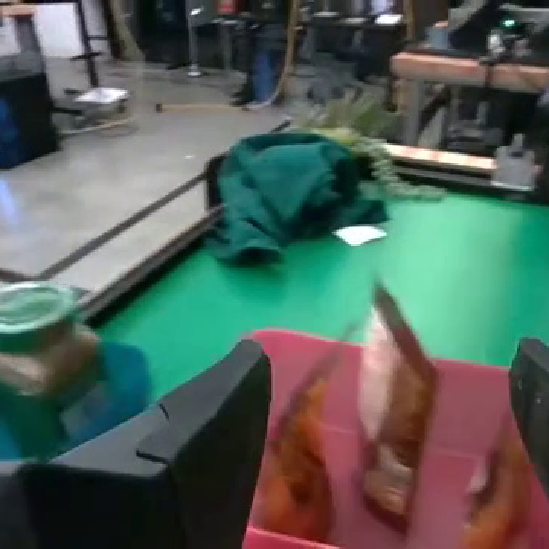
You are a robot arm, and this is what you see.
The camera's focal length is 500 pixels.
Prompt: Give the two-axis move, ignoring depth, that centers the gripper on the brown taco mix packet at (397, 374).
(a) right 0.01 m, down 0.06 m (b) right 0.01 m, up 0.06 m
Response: a

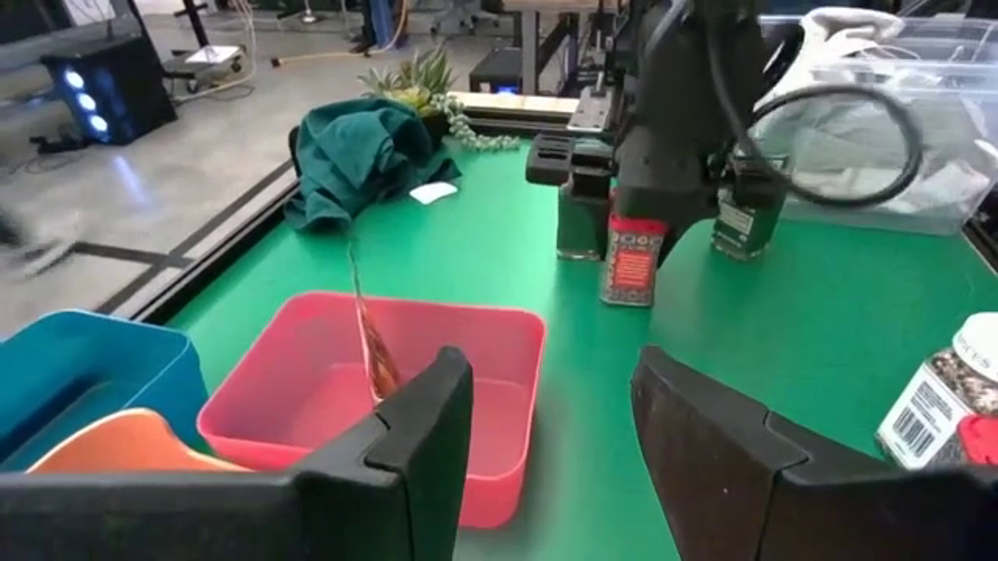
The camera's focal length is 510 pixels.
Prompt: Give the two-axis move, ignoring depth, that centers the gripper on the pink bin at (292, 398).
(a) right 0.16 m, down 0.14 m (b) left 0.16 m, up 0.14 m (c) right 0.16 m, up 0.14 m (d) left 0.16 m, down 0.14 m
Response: d

